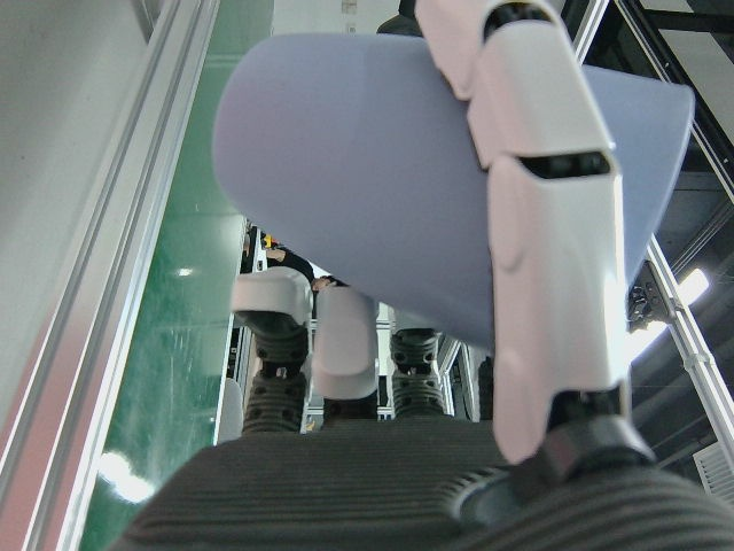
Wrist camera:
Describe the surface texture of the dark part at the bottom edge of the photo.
It is covered in fine parallel ridges, giving it a ribbed look.
Which sits closer to the camera, the spot at (x=282, y=225) or the spot at (x=429, y=483), in this frame?
spot at (x=429, y=483)
From the camera's point of view, is the spot at (x=267, y=321) or the spot at (x=613, y=75) farther away?
spot at (x=267, y=321)
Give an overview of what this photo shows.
A robotic hand with white finger segments and dark ribbed parts is seen up close, with a smooth, pale bluish-lavender object by its fingers. Behind it is an indoor space with a shiny green surface, metal rails and bright lights. The view appears to be tilted on its side.
Find which of the spot at (x=195, y=464) and the point at pixel (x=379, y=184) lies farther from the camera.
point at pixel (x=379, y=184)
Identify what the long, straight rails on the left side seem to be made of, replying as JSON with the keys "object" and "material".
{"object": "long straight rails", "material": "metal"}
How far away does the spot at (x=547, y=305) sit from the point where this was shot in metres? A rough figure will do. Number only.
0.08
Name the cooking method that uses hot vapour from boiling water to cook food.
Steaming
